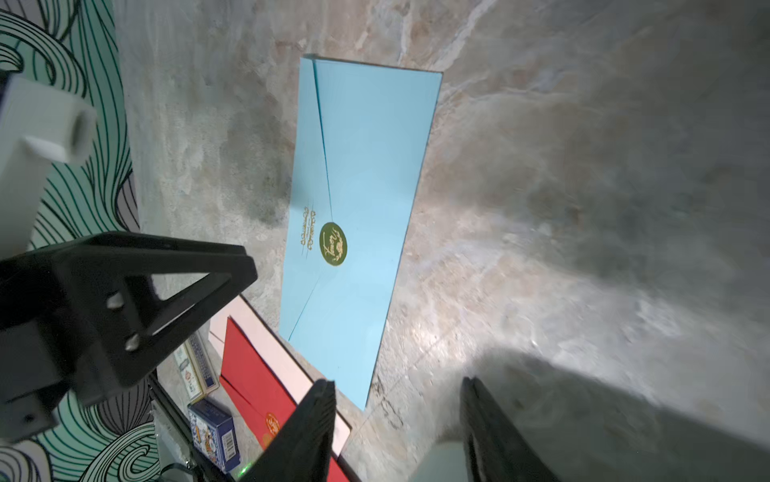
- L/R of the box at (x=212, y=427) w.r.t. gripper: left
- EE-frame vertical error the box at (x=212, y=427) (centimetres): down 26
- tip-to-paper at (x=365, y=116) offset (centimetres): left 2, then up 8, then forward 12
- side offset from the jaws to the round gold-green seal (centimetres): left 4
